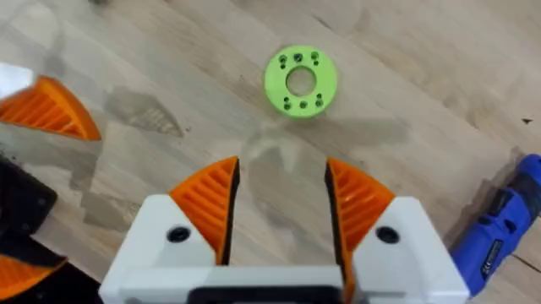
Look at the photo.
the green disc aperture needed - 8.8 cm.
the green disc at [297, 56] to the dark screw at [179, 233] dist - 30.9 cm.
